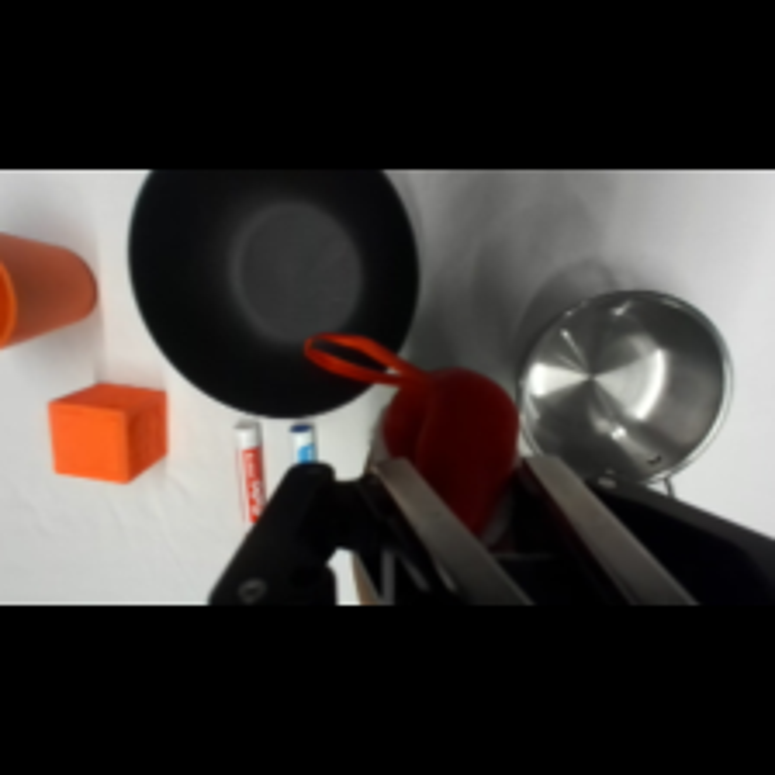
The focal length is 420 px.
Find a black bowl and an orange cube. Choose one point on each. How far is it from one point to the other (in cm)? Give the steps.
Black bowl: at (275, 278), depth ≈ 29.9 cm
Orange cube: at (108, 430), depth ≈ 28.5 cm
Gap across the image ≈ 15.3 cm
Depth gap = 29.9 - 28.5 = 1.4 cm
Straight-line distance = √(gap across the image² + depth gap²) = √(15.3² + 1.4²) = 15.4 cm
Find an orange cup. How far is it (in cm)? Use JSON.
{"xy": [36, 292], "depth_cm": 25.1}
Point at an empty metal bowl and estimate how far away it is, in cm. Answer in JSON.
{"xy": [624, 382], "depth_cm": 29.6}
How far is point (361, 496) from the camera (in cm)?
10.9
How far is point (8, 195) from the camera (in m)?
0.30
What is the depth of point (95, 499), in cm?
35.5
